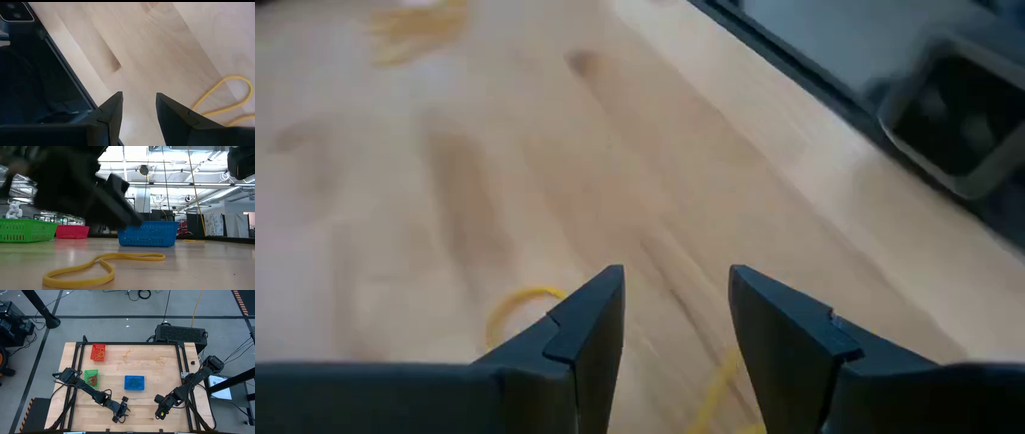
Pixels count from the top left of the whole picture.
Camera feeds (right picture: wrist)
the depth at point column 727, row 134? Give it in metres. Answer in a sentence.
Point column 727, row 134 lies at roughly 0.183 metres from the camera.
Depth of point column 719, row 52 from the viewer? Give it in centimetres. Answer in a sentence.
In camera coordinates, point column 719, row 52 has a depth of 21.9 centimetres.
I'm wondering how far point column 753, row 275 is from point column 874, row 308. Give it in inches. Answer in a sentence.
The actual distance between point column 874, row 308 and point column 753, row 275 is close to 2.4 inches.
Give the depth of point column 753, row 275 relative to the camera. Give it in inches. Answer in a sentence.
The camera sees point column 753, row 275 at a depth of 3.9 inches.
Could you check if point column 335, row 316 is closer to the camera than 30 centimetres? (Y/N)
Y
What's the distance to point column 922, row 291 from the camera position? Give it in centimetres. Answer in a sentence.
The distance between the lens and point column 922, row 291 is 13.1 centimetres.
